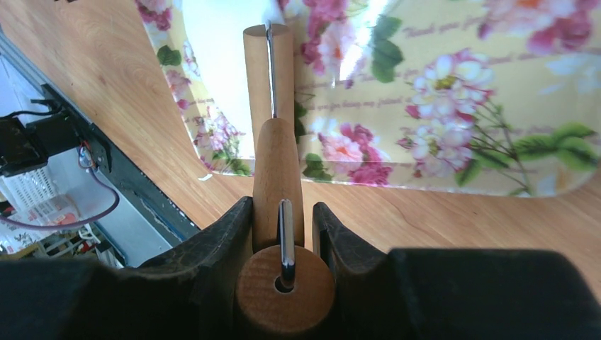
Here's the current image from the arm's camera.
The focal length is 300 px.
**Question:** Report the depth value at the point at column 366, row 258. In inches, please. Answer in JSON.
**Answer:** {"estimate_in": 3.2}

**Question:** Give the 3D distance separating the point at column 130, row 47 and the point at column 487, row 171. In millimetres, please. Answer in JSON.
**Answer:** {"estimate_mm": 354}

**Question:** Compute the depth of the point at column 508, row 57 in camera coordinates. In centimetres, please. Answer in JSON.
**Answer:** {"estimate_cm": 13.5}

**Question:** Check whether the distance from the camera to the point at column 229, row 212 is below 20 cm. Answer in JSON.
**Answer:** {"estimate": true}

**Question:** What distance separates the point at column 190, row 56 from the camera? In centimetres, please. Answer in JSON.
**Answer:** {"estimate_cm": 27.0}

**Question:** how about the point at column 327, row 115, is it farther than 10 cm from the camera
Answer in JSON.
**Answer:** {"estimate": true}

